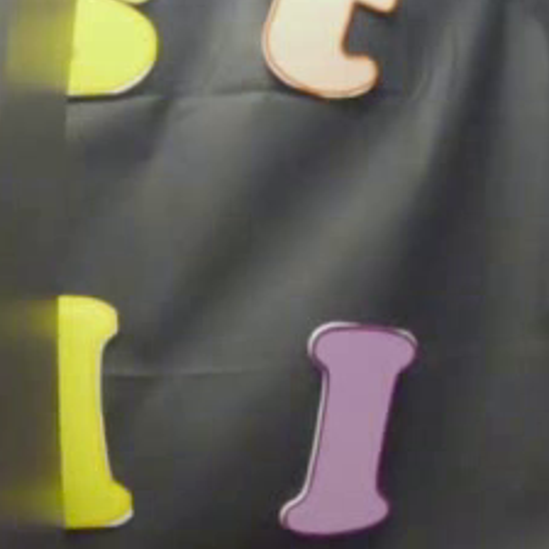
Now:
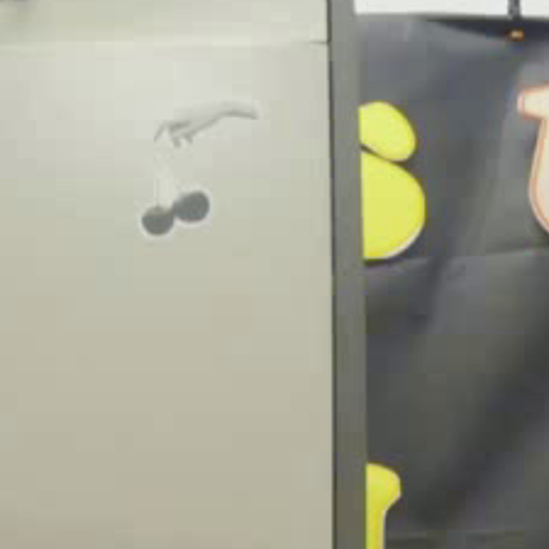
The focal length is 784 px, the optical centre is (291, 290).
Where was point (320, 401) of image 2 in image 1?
out of view
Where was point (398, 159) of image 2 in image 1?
[135, 2]
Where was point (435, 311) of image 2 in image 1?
[158, 147]
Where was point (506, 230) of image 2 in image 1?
[235, 74]
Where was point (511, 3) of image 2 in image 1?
out of view
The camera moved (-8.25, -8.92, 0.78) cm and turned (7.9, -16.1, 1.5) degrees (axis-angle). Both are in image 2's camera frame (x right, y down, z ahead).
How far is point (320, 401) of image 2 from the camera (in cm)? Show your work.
In image 1: out of view, so can't triangulate
Depth ≈ 40.9 cm
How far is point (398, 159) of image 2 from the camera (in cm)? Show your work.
In image 1: (135, 2)
Lens distortion: too large to triangulate
Depth ≈ 99.2 cm
